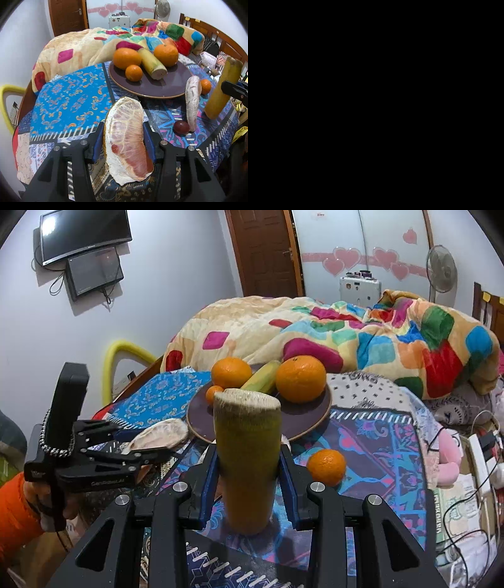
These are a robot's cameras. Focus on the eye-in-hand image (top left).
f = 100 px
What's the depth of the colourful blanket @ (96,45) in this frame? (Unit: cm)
42 centimetres
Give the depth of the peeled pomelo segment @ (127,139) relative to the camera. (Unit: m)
0.09 metres
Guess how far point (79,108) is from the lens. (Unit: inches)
6 inches
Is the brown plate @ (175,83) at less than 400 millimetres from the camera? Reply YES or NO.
YES
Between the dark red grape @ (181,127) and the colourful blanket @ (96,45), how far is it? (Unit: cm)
49 centimetres
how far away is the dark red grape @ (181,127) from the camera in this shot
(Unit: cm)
11 centimetres
